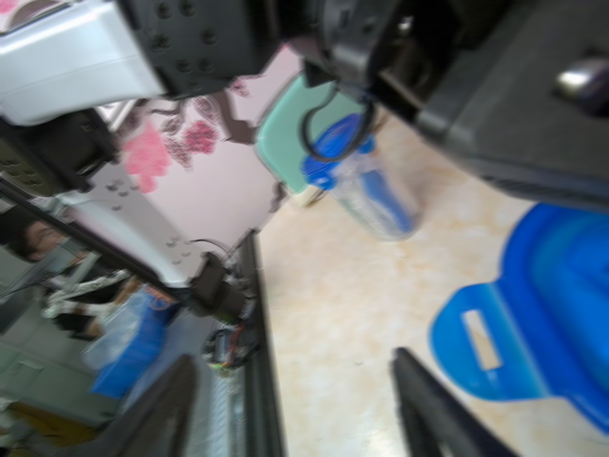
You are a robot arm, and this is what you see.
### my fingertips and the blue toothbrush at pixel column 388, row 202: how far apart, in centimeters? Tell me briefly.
approx 24.3 cm

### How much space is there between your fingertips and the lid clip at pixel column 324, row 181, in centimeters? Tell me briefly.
Around 20.7 cm, I'd say.

